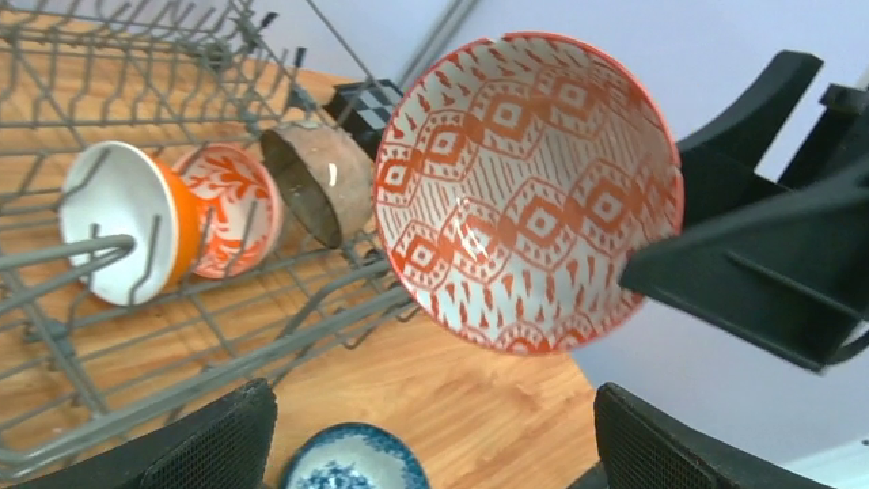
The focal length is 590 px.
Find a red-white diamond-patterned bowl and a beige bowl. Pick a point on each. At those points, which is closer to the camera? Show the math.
Red-white diamond-patterned bowl: at (527, 186), depth ≈ 25.2 cm
Beige bowl: at (318, 165), depth ≈ 51.4 cm
Depths: 25.2 < 51.4
Answer: red-white diamond-patterned bowl
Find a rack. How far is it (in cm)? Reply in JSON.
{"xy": [15, 375], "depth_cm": 39.3}
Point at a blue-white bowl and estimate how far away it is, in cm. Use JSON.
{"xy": [355, 484], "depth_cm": 45.5}
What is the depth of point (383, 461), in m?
0.453
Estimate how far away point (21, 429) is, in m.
0.377
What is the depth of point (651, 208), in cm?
21.5
